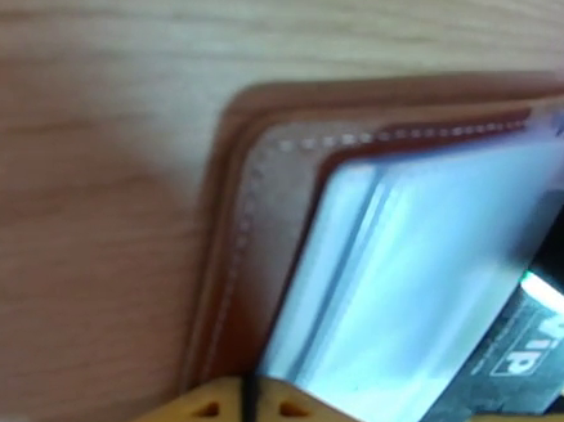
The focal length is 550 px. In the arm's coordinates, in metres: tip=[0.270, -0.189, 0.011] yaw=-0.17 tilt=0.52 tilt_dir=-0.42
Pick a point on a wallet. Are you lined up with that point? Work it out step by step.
Wallet: at (286, 153)
Spot straight below the gripper: (236, 374)
Offset right in the picture ≈ 0.006 m
Offset up in the picture ≈ 0.052 m
Picture right, in the arm's axes = (cos(yaw), sin(yaw)) = (cos(-0.17), sin(-0.17)) = (0.986, -0.169)
Picture up, in the arm's axes = (-sin(yaw), cos(yaw)) = (0.169, 0.986)
Move = offset right × picture right + offset up × picture up = 0.006 × (0.986, -0.169) + 0.052 × (0.169, 0.986) = (0.015, 0.050) m
Goal = tip + move = (0.270, -0.189) + (0.015, 0.050) = (0.285, -0.139) m
Distance to move = √(0.015² + 0.050²) = 0.052 m
Lined up (within 0.02 m)? 0.052 ≥ 0.02, so no
